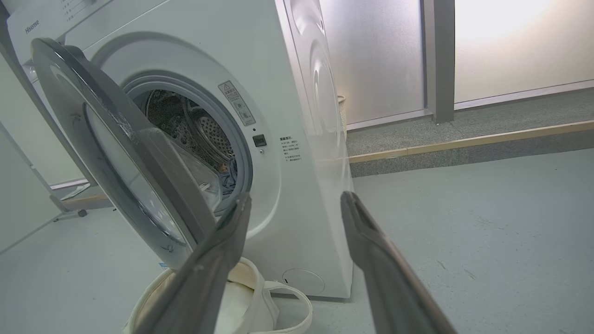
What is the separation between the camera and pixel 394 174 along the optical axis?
42.96 inches

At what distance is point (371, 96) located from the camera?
4.121ft

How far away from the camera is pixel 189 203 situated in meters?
0.259

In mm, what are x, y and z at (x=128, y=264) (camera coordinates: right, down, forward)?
(-764, 452, 1027)

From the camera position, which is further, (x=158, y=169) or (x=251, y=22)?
(x=251, y=22)

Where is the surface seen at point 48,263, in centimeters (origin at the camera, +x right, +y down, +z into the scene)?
(-140.8, 55.7, 123.0)

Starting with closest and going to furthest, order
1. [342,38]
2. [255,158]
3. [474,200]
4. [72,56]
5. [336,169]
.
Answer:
[72,56] < [255,158] < [336,169] < [474,200] < [342,38]

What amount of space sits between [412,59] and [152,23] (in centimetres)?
116.4

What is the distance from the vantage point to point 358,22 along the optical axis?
1096mm

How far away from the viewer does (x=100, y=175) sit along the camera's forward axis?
527 millimetres

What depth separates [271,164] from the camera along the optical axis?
45.8cm

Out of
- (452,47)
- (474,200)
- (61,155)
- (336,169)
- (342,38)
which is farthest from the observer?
(61,155)

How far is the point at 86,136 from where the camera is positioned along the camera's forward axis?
49.8cm

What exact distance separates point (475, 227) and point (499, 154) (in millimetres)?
464

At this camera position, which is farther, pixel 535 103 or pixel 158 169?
pixel 535 103

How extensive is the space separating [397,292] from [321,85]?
1.671ft

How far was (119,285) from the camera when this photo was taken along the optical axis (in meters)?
0.909

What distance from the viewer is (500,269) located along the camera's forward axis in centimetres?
56.8

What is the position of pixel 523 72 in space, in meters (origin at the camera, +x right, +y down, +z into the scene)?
(1.118, -0.457, 1.053)

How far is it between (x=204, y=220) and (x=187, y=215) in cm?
2.0

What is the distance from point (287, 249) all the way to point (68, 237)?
179.7 cm

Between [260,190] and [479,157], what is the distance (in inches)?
39.90

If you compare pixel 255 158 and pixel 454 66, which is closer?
pixel 255 158
